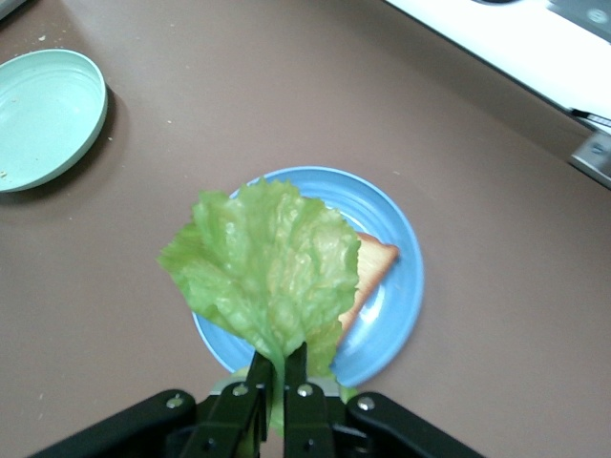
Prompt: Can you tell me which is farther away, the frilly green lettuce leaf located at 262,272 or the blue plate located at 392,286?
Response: The blue plate.

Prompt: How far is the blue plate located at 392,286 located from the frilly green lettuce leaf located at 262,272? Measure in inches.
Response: About 7.6 inches.

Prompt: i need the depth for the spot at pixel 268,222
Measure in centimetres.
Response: About 15.7 centimetres.

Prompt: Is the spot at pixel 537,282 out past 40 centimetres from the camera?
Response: No.

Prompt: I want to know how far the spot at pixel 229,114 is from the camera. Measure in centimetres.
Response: About 41.4 centimetres.

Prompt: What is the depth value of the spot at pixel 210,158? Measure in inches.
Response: About 15.6 inches.

